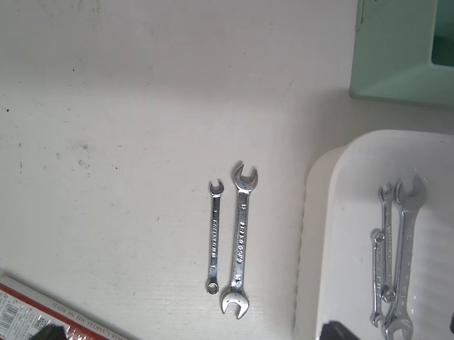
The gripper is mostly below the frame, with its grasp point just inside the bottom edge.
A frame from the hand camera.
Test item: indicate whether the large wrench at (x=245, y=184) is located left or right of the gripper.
right
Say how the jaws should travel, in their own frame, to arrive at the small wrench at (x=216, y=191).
right 2.1 cm, down 4.4 cm, forward 18.2 cm
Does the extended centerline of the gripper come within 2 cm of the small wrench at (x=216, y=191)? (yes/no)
no
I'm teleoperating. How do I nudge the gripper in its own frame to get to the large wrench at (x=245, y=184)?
right 5.1 cm, down 3.8 cm, forward 18.5 cm
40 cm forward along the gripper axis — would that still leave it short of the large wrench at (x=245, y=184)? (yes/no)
no
